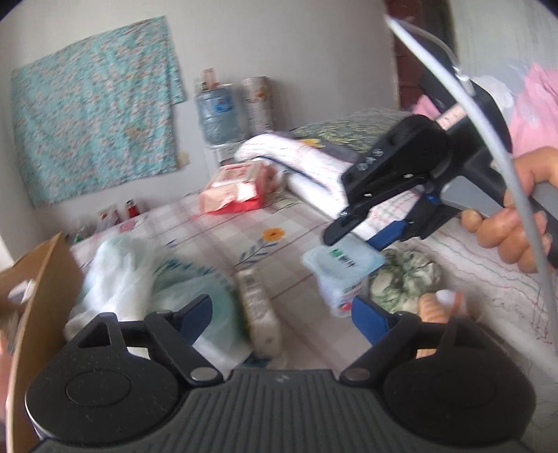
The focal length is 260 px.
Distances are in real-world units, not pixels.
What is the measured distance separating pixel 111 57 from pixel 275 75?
1298 millimetres

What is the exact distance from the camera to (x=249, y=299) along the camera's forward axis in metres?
0.240

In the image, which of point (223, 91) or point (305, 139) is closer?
point (305, 139)

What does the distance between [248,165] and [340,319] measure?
443 millimetres

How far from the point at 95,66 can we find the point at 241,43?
1.125m

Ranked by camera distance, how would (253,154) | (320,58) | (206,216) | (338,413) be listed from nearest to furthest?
(338,413) < (206,216) < (253,154) < (320,58)

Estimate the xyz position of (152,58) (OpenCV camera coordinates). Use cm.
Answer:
(-92.8, -132.5, 137.9)

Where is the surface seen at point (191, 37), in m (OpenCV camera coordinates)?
(-0.670, -1.522, 1.423)

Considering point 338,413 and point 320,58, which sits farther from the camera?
point 320,58

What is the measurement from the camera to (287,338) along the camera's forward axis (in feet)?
0.894

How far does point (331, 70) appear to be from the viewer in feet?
6.595

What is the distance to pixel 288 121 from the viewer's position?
205.0 cm

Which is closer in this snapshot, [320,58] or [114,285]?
[114,285]

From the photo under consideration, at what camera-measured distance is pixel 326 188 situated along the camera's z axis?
0.479m

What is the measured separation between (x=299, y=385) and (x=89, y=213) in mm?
2111

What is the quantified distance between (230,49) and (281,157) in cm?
166.7

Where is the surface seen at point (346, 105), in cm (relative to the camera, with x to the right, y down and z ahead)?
(60.7, -131.0, 222.9)

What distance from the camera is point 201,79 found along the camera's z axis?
1.553 meters

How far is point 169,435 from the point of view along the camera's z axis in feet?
0.128

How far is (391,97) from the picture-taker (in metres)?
2.454

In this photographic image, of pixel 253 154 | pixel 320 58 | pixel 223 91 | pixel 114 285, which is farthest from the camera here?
pixel 320 58

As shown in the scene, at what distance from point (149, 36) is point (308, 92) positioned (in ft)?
4.596

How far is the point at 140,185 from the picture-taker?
5.712 ft
